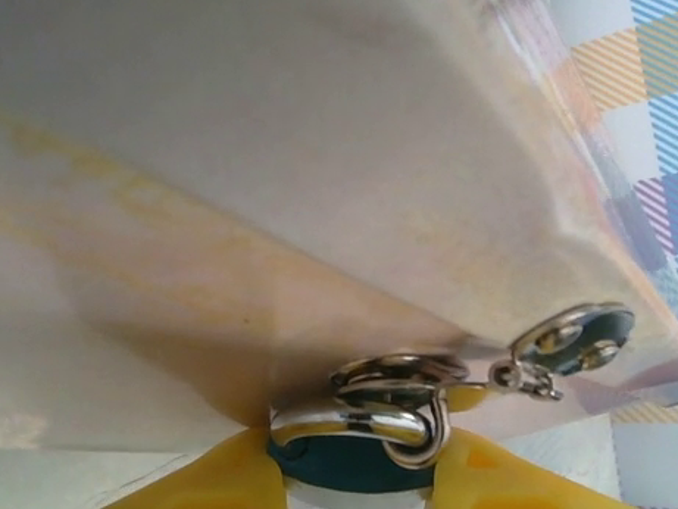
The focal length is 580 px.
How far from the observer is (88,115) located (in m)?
0.04

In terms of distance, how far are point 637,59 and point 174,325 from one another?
709 millimetres

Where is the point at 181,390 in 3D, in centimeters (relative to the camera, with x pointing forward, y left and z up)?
(8.6, 2.3, -2.0)

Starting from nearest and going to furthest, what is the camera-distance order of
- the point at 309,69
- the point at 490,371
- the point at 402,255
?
the point at 309,69 < the point at 402,255 < the point at 490,371

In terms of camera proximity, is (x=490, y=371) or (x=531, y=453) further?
(x=531, y=453)

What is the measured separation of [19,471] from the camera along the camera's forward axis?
0.12 metres

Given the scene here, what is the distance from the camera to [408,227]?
6.2cm

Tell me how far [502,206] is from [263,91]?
0.03 meters

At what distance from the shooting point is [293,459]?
8.0cm

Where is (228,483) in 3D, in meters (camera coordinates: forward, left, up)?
(0.074, 0.014, -0.029)

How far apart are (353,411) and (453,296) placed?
0.02 meters

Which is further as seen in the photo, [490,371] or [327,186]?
[490,371]

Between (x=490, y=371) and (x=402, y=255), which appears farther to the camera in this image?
(x=490, y=371)

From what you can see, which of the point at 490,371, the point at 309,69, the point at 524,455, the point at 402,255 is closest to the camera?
the point at 309,69

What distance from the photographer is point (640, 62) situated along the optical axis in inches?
25.04

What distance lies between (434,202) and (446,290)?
17 millimetres

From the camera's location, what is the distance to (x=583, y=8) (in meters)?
0.68

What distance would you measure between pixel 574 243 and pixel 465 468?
0.03 m

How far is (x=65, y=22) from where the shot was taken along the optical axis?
3.9 centimetres

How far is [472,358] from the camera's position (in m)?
0.09

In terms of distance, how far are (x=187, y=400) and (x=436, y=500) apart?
4.1cm

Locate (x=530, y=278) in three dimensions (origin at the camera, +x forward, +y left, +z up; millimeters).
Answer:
(73, -24, -3)

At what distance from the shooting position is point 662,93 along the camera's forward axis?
24.46 inches
